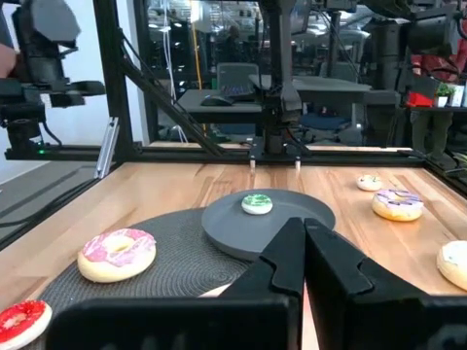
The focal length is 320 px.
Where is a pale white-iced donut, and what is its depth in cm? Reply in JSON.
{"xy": [369, 183], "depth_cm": 64.6}
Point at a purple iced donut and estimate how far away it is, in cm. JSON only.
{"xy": [397, 198], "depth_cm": 52.6}
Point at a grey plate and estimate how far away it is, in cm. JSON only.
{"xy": [241, 232], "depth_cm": 45.0}
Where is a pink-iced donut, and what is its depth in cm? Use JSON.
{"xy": [118, 254], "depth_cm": 35.8}
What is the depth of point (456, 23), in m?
0.477
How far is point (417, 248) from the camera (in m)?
0.439
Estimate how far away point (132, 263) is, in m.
0.353
